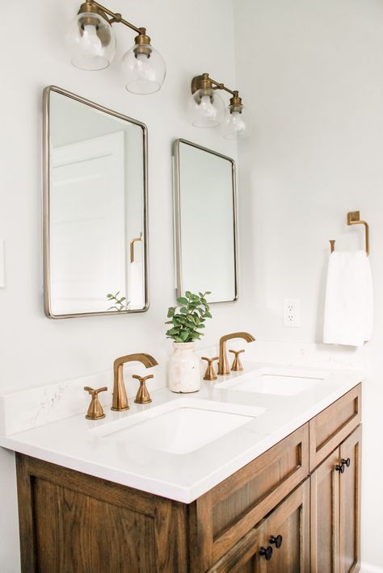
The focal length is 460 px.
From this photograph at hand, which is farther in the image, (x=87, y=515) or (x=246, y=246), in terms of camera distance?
(x=246, y=246)

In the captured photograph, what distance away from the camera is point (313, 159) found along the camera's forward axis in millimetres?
1919

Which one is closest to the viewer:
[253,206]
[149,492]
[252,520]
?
[149,492]

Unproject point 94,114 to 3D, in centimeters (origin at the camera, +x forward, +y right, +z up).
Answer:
(141, -29, 53)

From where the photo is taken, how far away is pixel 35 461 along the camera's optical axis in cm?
111

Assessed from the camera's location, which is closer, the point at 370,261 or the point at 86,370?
the point at 86,370

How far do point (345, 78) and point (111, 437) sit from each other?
1.60 metres

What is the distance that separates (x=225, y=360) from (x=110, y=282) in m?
0.61

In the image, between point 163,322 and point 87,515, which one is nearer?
point 87,515

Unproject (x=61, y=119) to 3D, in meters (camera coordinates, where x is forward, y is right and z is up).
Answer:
(1.29, -0.36, 0.47)

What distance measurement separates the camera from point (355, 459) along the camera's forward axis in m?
1.76

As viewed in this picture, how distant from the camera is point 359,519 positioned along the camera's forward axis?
1.78m

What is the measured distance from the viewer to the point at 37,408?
1.20 metres

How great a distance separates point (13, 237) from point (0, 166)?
18 centimetres

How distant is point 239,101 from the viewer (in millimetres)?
1897

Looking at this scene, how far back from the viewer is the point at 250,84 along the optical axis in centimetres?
209

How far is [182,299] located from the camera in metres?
1.58

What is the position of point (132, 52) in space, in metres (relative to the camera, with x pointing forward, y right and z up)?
(1.37, -0.18, 0.69)

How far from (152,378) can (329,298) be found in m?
0.79

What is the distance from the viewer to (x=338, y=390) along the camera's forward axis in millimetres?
1534

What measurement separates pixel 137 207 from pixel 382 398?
1170 mm

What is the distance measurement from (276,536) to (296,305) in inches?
39.8

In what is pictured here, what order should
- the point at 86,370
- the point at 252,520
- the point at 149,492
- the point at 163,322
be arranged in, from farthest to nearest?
the point at 163,322 → the point at 86,370 → the point at 252,520 → the point at 149,492
